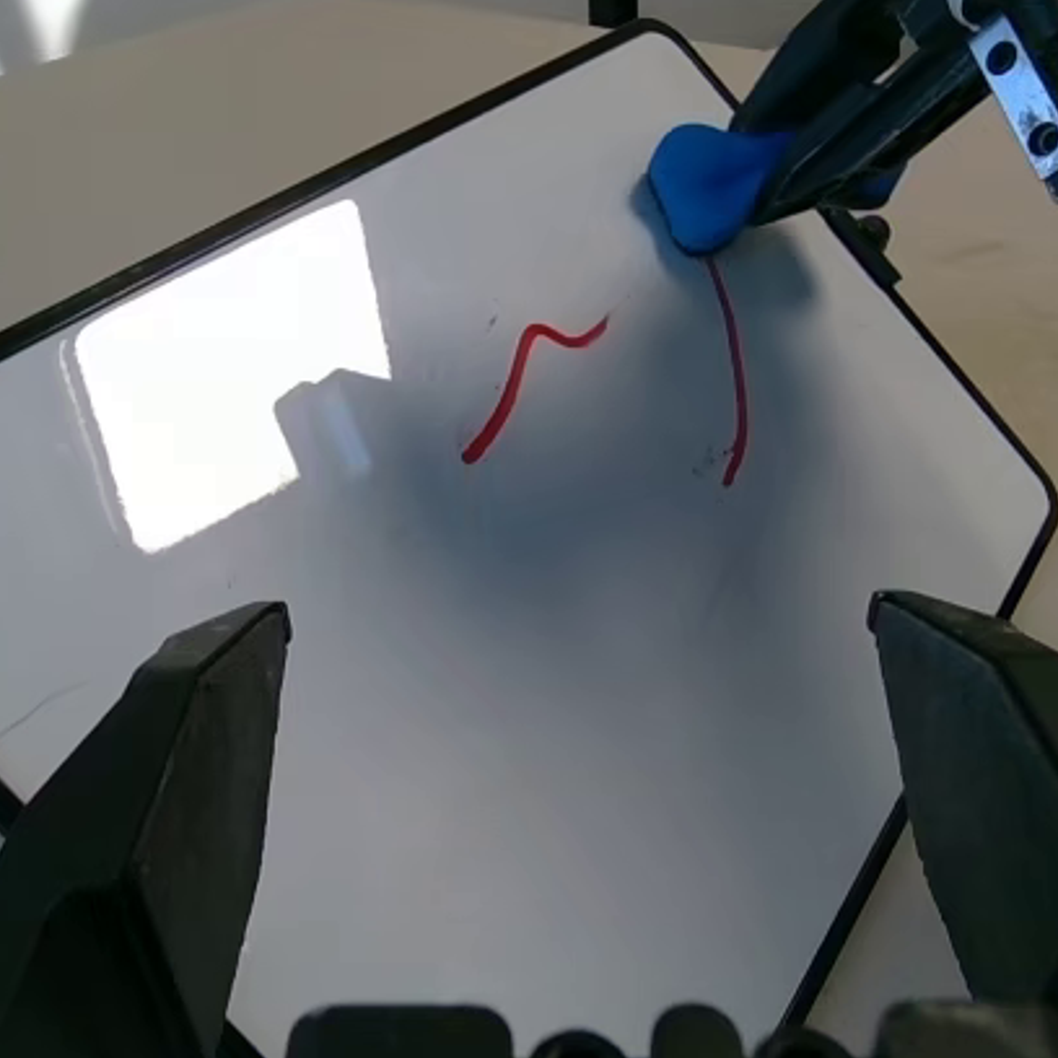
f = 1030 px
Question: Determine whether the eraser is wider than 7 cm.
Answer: Nope.

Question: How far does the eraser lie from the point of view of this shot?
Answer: Close to 29.0 cm.

